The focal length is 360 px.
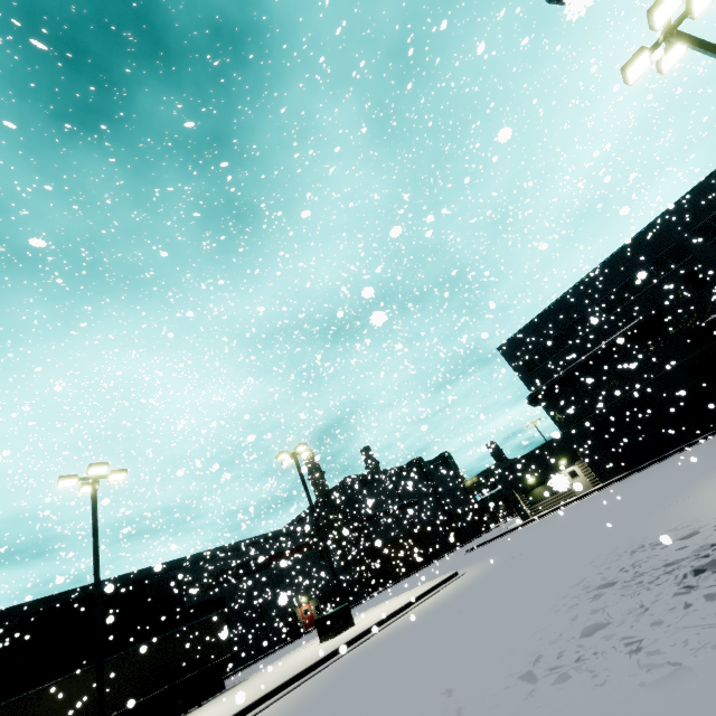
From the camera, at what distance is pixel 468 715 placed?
4.11 meters

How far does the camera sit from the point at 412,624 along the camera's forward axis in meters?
11.8

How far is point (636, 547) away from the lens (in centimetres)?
744

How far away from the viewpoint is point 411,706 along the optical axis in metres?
5.18

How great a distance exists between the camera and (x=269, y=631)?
37.1m

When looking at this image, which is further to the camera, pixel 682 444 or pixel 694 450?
pixel 682 444

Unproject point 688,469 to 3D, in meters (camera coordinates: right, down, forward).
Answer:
(13.83, 4.66, 14.98)

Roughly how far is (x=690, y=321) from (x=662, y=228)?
25.5ft

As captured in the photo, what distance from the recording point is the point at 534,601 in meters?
7.30

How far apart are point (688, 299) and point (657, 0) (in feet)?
84.6

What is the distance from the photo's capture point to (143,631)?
23391mm

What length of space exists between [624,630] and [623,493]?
17.6m

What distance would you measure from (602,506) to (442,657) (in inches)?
590

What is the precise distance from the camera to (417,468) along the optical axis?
70.1 metres

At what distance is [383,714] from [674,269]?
1397 inches

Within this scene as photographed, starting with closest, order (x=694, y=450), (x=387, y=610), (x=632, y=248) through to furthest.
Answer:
(x=387, y=610)
(x=694, y=450)
(x=632, y=248)

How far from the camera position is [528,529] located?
26.1 m

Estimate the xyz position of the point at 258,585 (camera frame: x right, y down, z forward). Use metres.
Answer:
(-10.86, 24.98, 39.28)

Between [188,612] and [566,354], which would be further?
[566,354]

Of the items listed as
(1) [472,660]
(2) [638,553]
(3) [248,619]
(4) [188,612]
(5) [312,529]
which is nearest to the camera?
(1) [472,660]

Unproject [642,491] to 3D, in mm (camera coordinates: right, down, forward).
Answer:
(12178, 5718, 15312)

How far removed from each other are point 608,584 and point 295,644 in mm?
33390

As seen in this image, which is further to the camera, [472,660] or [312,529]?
[312,529]
